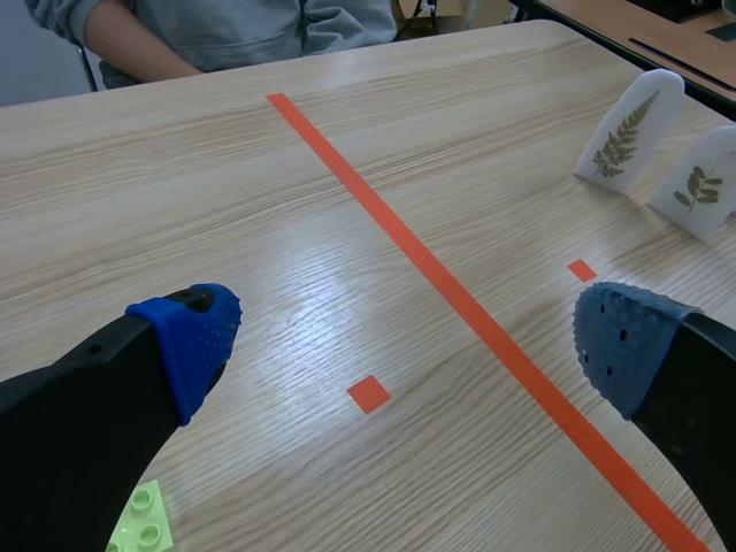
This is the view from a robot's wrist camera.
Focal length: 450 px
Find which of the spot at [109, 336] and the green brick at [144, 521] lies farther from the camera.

the green brick at [144, 521]

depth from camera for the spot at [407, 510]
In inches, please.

9.4 inches

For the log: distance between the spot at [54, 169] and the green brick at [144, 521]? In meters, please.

0.290 meters

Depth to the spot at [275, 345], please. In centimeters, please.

28.8 centimeters

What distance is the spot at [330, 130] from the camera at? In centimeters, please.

44.1 centimeters

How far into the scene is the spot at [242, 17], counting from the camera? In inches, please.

25.6 inches

